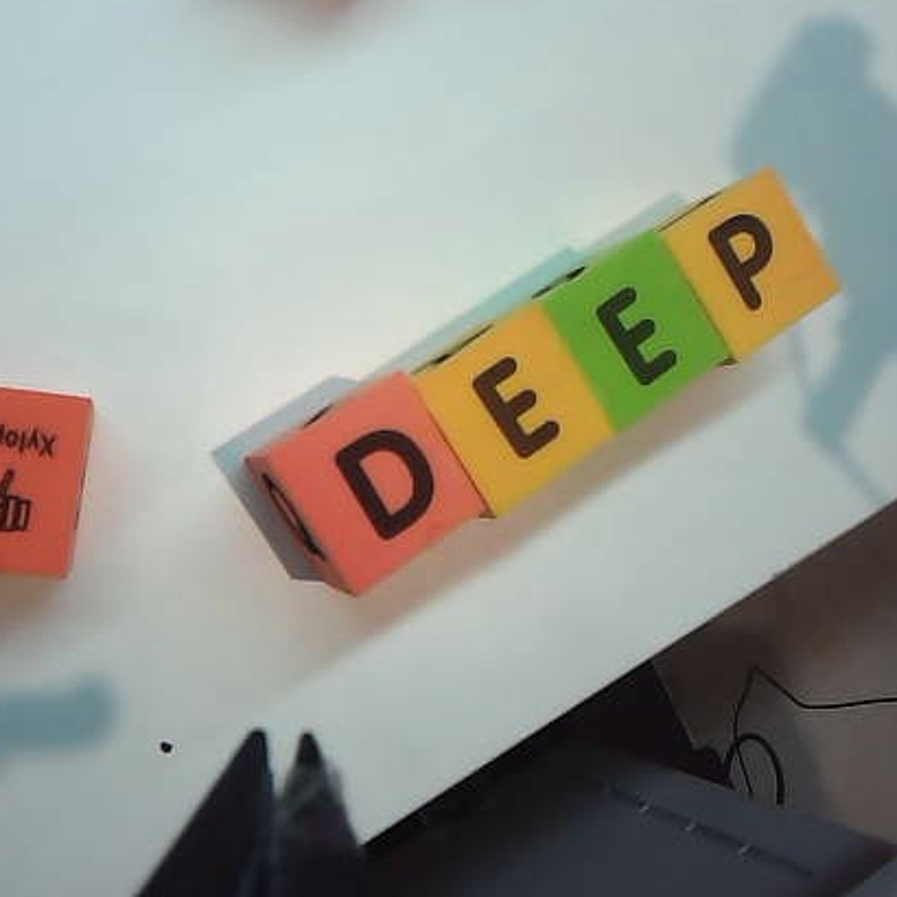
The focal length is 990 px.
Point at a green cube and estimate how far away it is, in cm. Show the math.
Position in the image: (631, 318)
Edge pixels: (595, 259), (674, 392)
Span in the image = √((674 - 595)² + (392 - 259)²) = 155 px
Real span ≈ 5.1 cm
Distance = focal length · real span / span in the image = 990 · 5.1 / 155 = 32.6 cm
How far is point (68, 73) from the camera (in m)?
0.335
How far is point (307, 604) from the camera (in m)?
0.340
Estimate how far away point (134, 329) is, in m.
0.334
